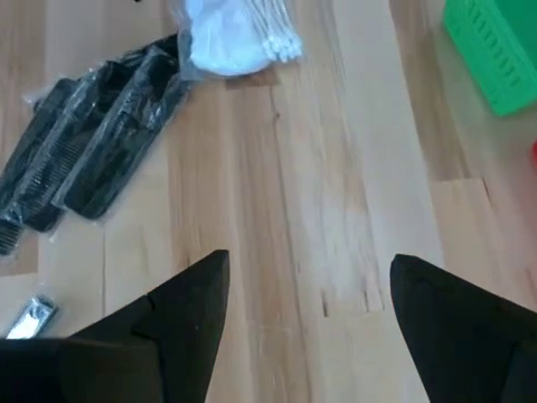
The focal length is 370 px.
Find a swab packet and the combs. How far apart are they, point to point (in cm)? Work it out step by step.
Swab packet: pixel (231, 40), depth ≈ 25.0 cm
Combs: pixel (74, 146), depth ≈ 24.6 cm
Difference in the image plane ≈ 12.8 cm
Depth difference = 25.0 - 24.6 = 0.4 cm
Straight-line distance = √(difference in the image plane² + depth difference²) = √(12.8² + 0.4²) = 12.8 cm
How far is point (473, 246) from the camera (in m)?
0.238
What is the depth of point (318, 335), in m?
0.226
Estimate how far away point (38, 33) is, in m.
0.273
